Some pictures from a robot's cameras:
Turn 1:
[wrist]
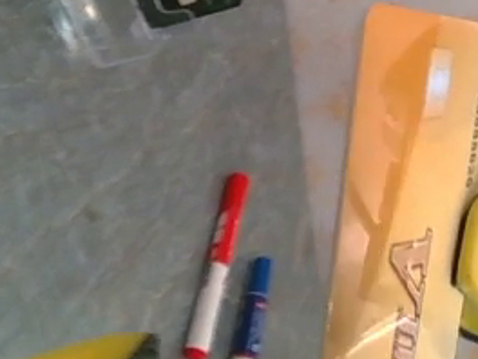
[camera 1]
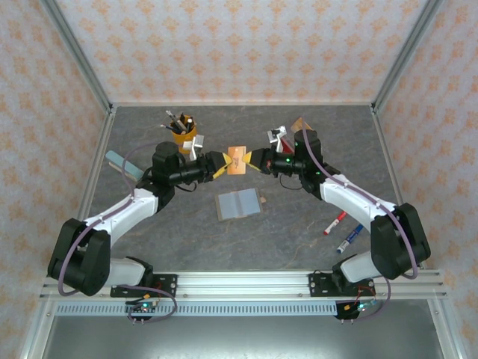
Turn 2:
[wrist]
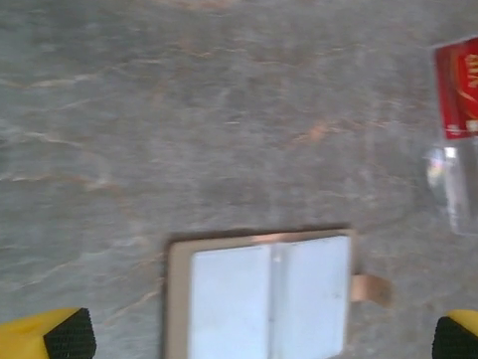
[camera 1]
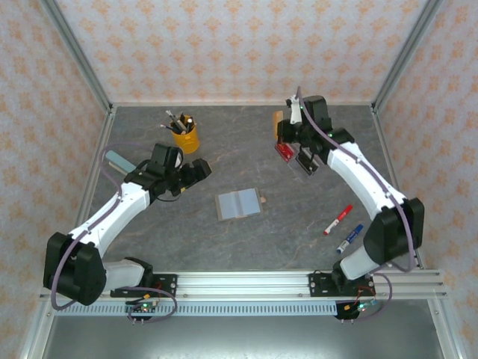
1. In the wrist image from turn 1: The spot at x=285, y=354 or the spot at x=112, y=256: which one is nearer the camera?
The spot at x=112, y=256.
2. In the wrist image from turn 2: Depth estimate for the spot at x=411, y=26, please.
About 34.8 cm.
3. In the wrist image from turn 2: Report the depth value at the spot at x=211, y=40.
About 23.7 cm.
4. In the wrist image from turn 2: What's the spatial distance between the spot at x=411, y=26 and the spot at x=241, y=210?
About 24.2 cm.
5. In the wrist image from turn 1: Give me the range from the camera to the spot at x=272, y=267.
About 63.5 cm.
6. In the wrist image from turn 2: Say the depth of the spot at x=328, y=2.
About 28.9 cm.
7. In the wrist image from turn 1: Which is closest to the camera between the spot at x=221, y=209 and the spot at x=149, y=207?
The spot at x=149, y=207.
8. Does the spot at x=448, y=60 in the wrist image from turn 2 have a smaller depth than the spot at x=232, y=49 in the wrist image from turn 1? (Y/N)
Y.
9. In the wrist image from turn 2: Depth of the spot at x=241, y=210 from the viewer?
About 25.4 cm.
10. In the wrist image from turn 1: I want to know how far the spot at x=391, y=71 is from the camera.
About 11.1 cm.
